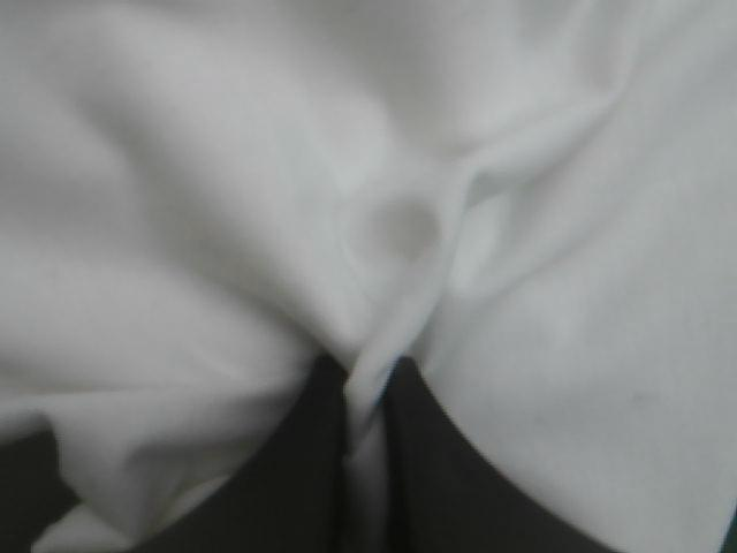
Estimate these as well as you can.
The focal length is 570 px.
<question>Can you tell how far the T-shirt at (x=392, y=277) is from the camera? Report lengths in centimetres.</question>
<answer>11.7 cm</answer>
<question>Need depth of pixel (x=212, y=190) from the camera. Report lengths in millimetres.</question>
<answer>111 mm</answer>
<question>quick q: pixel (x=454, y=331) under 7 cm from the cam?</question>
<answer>No</answer>
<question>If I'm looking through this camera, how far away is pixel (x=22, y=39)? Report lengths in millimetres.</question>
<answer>113 mm</answer>
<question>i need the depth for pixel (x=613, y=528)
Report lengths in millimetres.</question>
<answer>124 mm</answer>
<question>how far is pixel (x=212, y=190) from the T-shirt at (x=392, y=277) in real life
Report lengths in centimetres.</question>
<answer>4.0 cm</answer>
